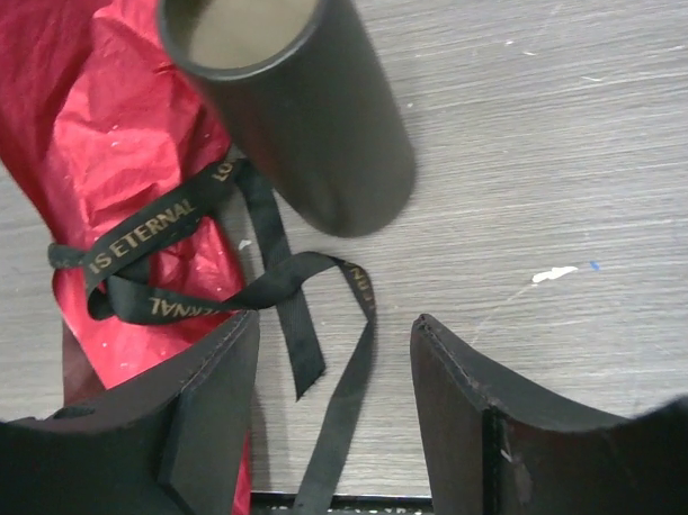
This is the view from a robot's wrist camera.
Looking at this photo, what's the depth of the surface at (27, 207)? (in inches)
Close to 17.5 in.
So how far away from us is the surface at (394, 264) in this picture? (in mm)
It's about 364 mm away.
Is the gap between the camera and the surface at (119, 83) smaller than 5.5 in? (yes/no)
no
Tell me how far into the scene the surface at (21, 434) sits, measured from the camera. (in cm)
The camera is 4.2 cm from the surface at (21, 434).
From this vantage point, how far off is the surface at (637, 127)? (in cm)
It's roughly 34.2 cm from the lens.
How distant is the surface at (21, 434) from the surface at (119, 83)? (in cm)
Just about 32.2 cm.
